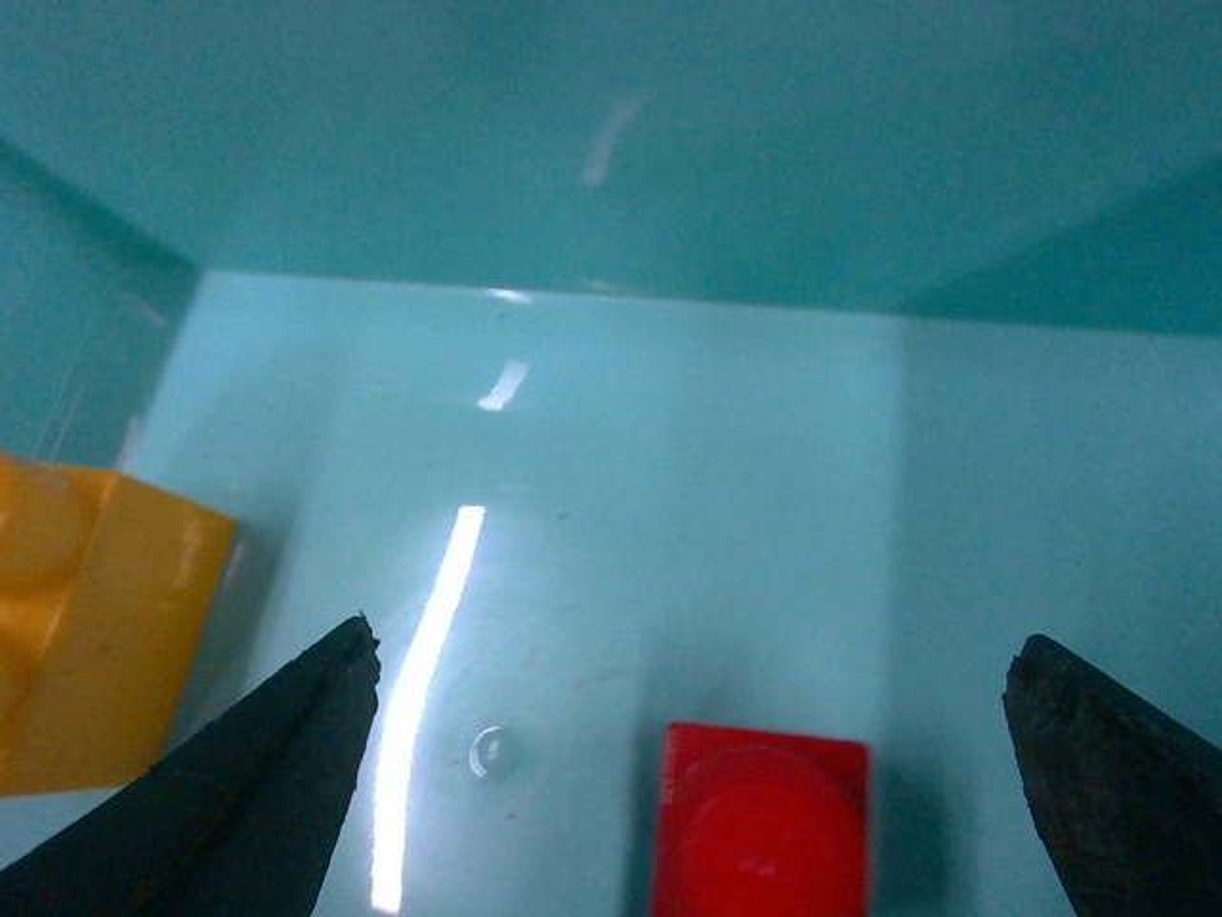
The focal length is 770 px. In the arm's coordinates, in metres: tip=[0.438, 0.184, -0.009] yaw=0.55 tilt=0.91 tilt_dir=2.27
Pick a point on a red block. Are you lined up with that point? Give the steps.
Red block: pixel (762, 820)
Where the gripper would land, going straight down: (724, 691)
Offset right in the picture ~ 0.008 m
Offset up in the picture ~ -0.020 m
Picture right, in the arm's axes = (cos(yaw), sin(yaw)) = (cos(0.55), sin(0.55)) = (0.853, 0.523)
Picture up, in the arm's axes = (-sin(yaw), cos(yaw)) = (-0.523, 0.853)
Move = offset right * picture right + offset up * picture up = 0.008 * (0.853, 0.523) + (-0.020) * (-0.523, 0.853) = (0.017, -0.013) m
Target = tip + move = (0.438, 0.184) + (0.017, -0.013) = (0.455, 0.171) m
Distance to move = sqrt(0.017**2 + (-0.013)**2) = 0.021 m
Lined up (within 0.02 m)? 0.021 >= 0.02, so no
